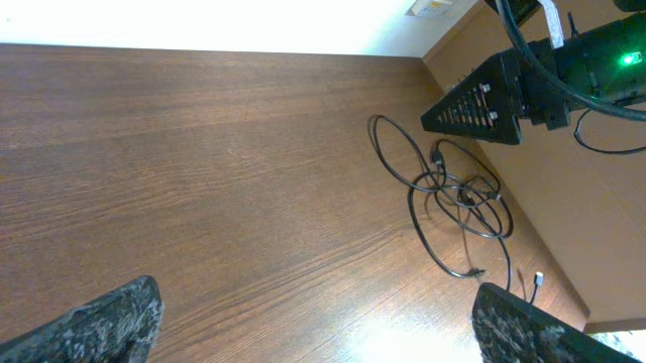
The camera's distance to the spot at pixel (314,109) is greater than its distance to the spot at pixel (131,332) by 0.540 m.
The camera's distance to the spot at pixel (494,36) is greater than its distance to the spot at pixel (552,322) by 0.771 m.
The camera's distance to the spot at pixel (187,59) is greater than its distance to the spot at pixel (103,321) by 0.449 m.
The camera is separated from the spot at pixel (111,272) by 0.337 m.
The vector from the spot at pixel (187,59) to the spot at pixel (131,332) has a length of 0.524 m.
